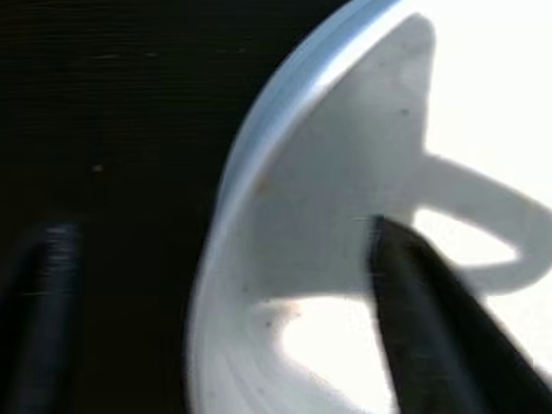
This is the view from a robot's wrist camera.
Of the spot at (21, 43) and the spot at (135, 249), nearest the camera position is the spot at (21, 43).
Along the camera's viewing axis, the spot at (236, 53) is 0.136 m out.
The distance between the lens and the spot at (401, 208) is 0.150 m.
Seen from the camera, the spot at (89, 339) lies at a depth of 0.151 m.
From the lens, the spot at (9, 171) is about 0.132 m away.
